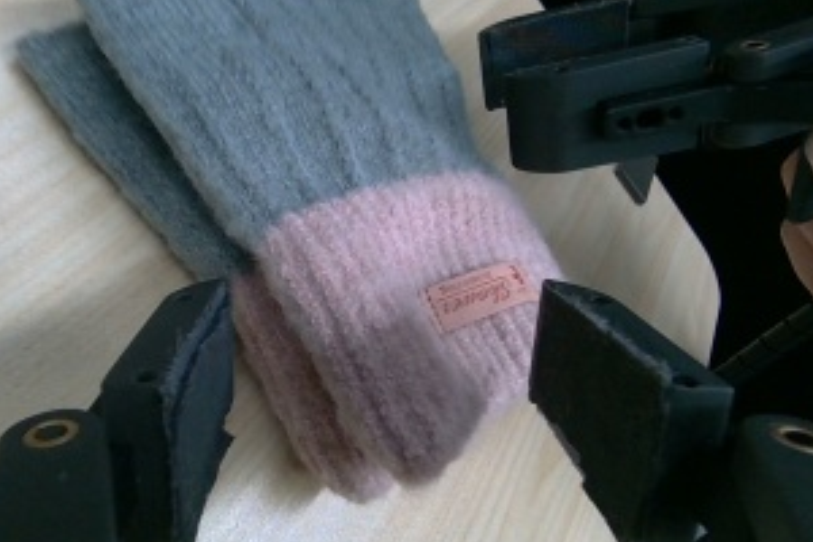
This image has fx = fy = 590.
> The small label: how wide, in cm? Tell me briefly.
Probably around 1.1 centimetres.
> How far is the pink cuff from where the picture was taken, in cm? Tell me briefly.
It's about 12.1 centimetres away.
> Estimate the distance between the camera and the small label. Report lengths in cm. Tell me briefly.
It's about 13.3 centimetres away.
